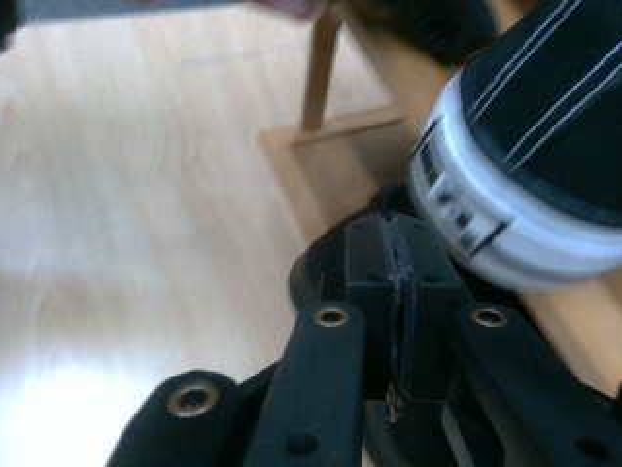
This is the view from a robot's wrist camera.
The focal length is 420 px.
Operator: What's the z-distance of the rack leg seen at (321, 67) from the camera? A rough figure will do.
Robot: The distance between the lens and the rack leg seen at (321, 67) is 316 millimetres.
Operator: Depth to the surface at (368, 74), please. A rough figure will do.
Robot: Measured from the camera, the surface at (368, 74) is 440 millimetres away.
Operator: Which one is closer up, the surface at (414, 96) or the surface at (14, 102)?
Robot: When the surface at (414, 96) and the surface at (14, 102) are compared by distance to the camera, the closer is the surface at (414, 96).
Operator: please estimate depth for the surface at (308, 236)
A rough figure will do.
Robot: The depth at the surface at (308, 236) is 324 millimetres.
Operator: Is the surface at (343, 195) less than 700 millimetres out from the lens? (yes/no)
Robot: yes
